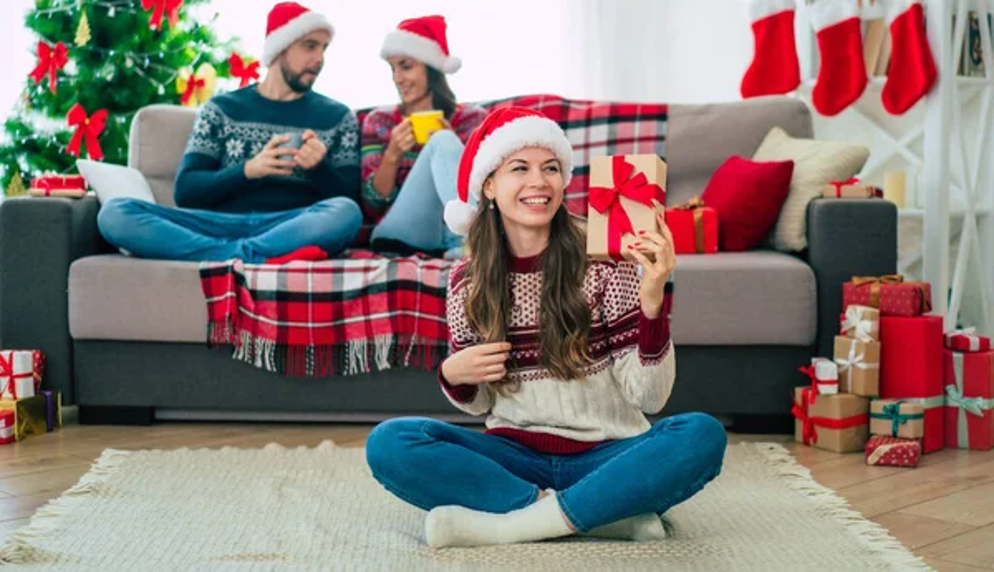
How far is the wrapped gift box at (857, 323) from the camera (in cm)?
236.9
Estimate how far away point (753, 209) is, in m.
2.75
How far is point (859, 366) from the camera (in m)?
2.37
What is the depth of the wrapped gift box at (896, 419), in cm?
232.4
